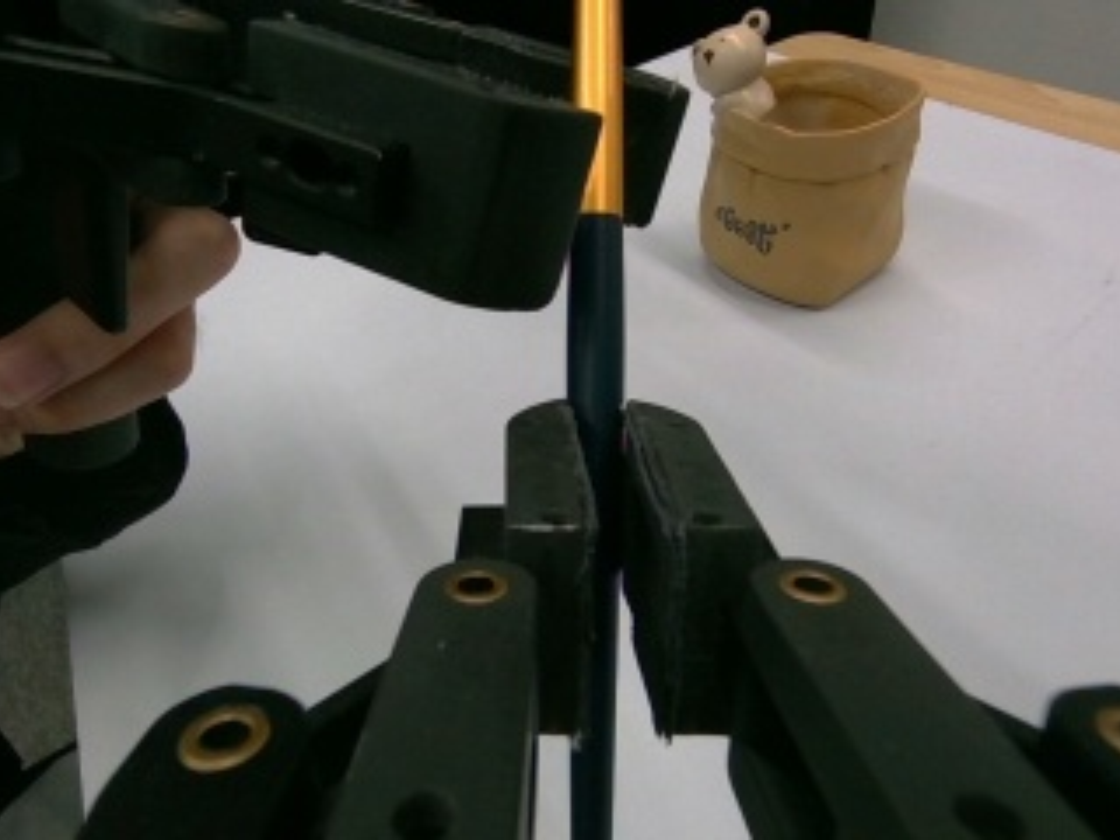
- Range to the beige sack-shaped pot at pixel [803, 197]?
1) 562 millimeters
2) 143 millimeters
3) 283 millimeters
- 3)
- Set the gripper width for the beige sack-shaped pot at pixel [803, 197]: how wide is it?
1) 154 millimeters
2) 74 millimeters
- 2)
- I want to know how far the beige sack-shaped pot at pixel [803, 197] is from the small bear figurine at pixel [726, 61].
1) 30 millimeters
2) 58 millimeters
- 2)
